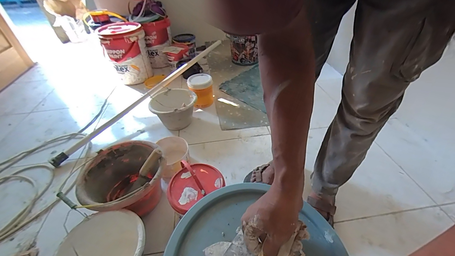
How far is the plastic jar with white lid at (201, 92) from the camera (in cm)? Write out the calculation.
Opposite edges: (200, 73), (200, 108)
Actual size ≈ 22.9 cm
Size in the image = 108 - 73 = 35 px
Focal length ≈ 200 px
Depth = focal length * actual size / size in the image = 200 * 22.9 / 35 = 130.9 cm
